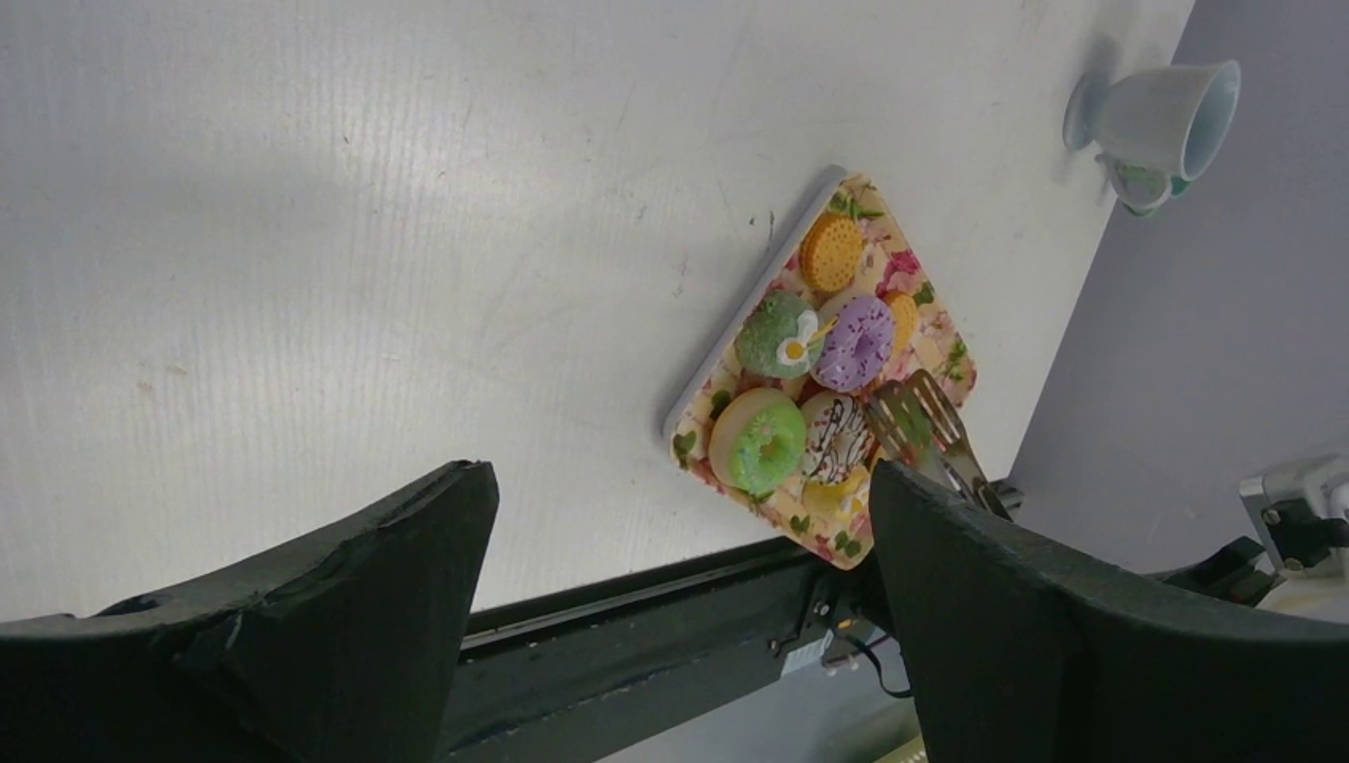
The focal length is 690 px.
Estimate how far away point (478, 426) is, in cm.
34.0
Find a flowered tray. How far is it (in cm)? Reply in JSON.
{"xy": [831, 533], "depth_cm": 58.4}
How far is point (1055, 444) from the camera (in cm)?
82.4
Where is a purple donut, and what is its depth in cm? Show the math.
Pixel: (859, 342)
Opposite edges: (846, 391), (861, 297)
Size in pixels = sqrt((861 - 846)^2 + (391 - 297)^2) = 95 px
True size: about 6.3 cm
Depth = focal length * true size / size in pixels = 690 * 6.3 / 95 = 45.8 cm
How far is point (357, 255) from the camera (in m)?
0.28
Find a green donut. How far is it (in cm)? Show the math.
Pixel: (775, 326)
Opposite edges: (754, 371), (809, 307)
Size in pixels = sqrt((809 - 754)^2 + (371 - 307)^2) = 84 px
True size: about 5.0 cm
Depth = focal length * true size / size in pixels = 690 * 5.0 / 84 = 41.1 cm
